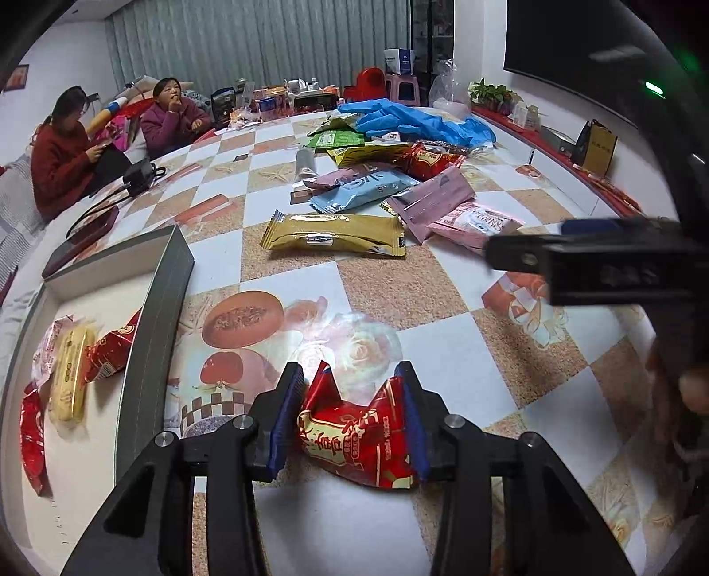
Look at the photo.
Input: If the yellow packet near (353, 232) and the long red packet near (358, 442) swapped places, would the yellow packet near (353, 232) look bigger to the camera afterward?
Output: Yes.
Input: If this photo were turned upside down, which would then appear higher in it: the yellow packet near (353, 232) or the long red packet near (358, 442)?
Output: The long red packet.
